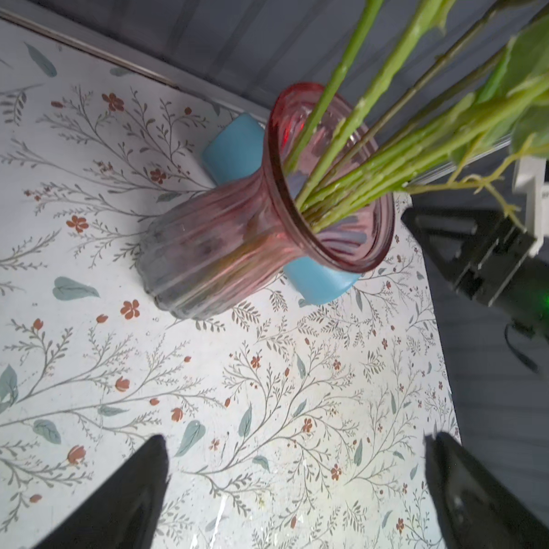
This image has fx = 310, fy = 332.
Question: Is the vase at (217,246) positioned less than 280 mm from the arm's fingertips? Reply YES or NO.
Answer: YES

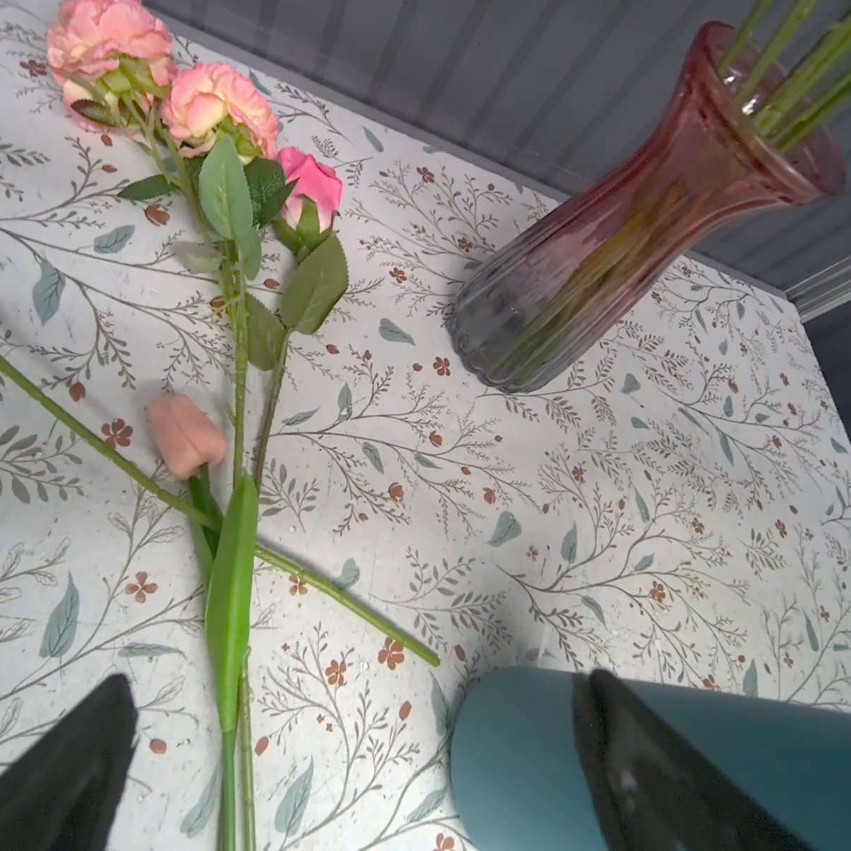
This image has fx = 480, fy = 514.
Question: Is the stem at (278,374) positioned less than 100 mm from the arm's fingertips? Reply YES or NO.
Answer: NO

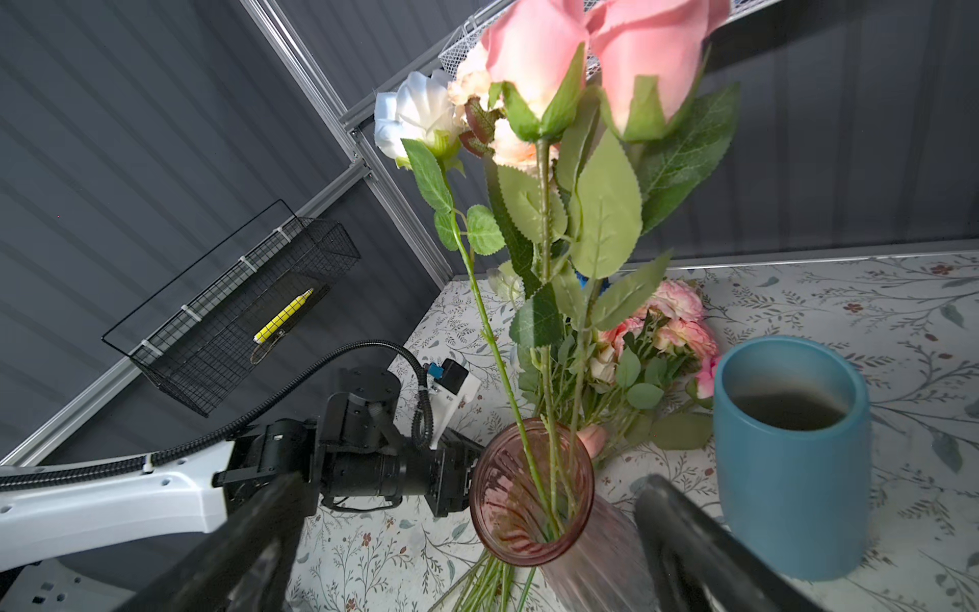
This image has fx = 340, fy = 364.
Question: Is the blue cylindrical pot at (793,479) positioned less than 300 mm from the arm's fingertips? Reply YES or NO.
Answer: YES

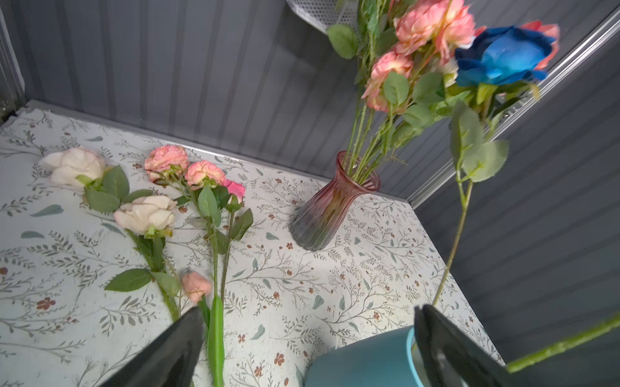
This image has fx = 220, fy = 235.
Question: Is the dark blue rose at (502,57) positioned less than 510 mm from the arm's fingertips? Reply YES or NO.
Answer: YES

